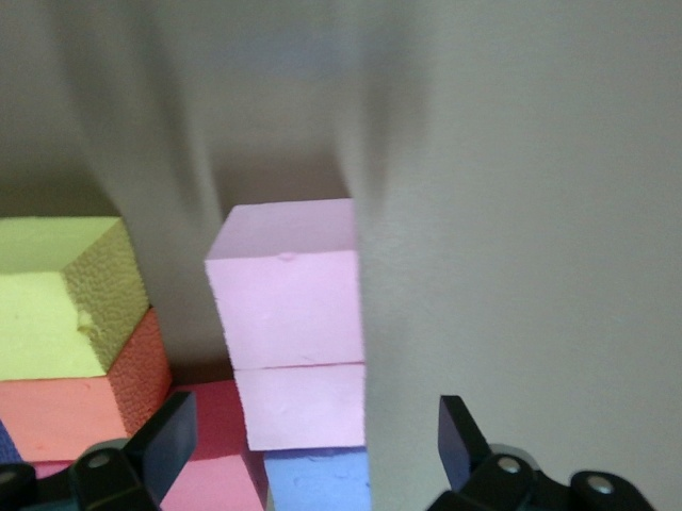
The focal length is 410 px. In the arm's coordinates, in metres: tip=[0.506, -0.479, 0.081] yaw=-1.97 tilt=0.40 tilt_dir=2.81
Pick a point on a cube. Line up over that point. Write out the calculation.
Cube: pixel (75, 302)
Going straight down, the gripper lands at: (319, 372)
Gap right in the image ≈ -0.102 m
Gap up in the image ≈ 0.036 m
Image right, in the arm's axes = (cos(yaw), sin(yaw)) = (cos(-1.97), sin(-1.97)) = (-0.389, -0.921)
Image up, in the arm's axes = (-sin(yaw), cos(yaw)) = (0.921, -0.389)
Move = gap right · image right + gap up · image up = -0.102 · (-0.389, -0.921) + 0.036 · (0.921, -0.389) = (0.073, 0.080) m
New position = tip + move = (0.506, -0.479) + (0.073, 0.080) = (0.579, -0.399) m
Length of the move = √(0.073² + 0.080²) = 0.108 m
Lined up to begin with (within 0.02 m)? 0.108 ≥ 0.02, so no
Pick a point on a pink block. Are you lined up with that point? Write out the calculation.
Pink block: pixel (296, 407)
Going straight down, the gripper lands at: (319, 372)
Gap right in the image ≈ -0.013 m
Gap up in the image ≈ -0.022 m
Image right, in the arm's axes = (cos(yaw), sin(yaw)) = (cos(-1.97), sin(-1.97)) = (-0.389, -0.921)
Image up, in the arm's axes = (-sin(yaw), cos(yaw)) = (0.921, -0.389)
Move = gap right · image right + gap up · image up = -0.013 · (-0.389, -0.921) + (-0.022) · (0.921, -0.389) = (-0.015, 0.021) m
New position = tip + move = (0.506, -0.479) + (-0.015, 0.021) = (0.491, -0.458) m
Length of the move = √((-0.015)² + 0.021²) = 0.026 m
Lined up (within 0.02 m)? 0.026 ≥ 0.02, so no
